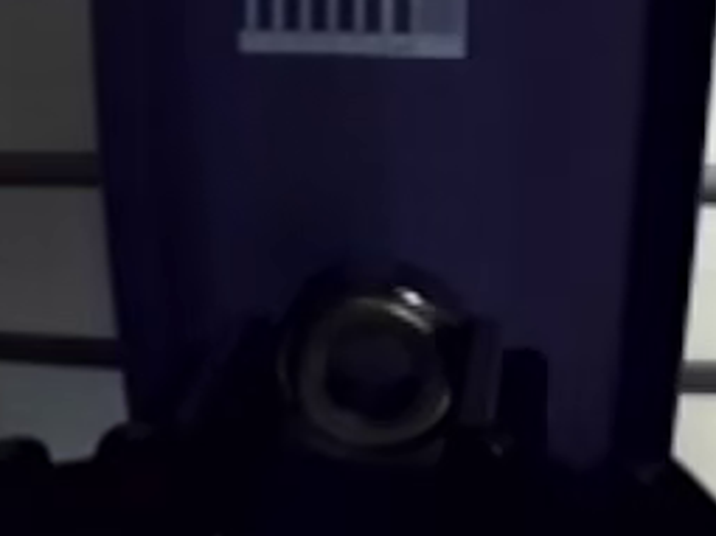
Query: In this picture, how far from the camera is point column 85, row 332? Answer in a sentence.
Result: The picture puts point column 85, row 332 at a depth of 10.9 inches.
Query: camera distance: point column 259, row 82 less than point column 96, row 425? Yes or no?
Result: Yes
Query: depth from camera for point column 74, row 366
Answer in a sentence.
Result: Looking through the camera, point column 74, row 366 is about 11.1 inches away.
